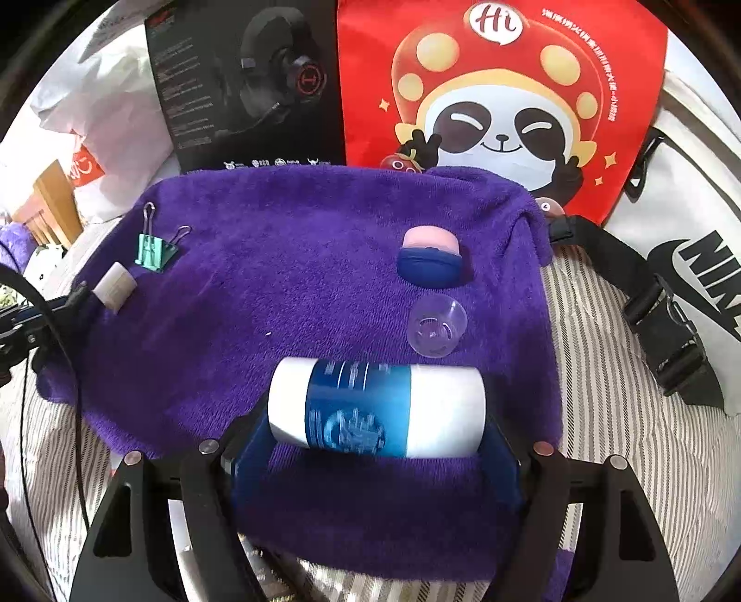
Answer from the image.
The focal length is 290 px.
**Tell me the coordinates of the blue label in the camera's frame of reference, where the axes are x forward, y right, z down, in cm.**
8.7, -0.5, 2.8

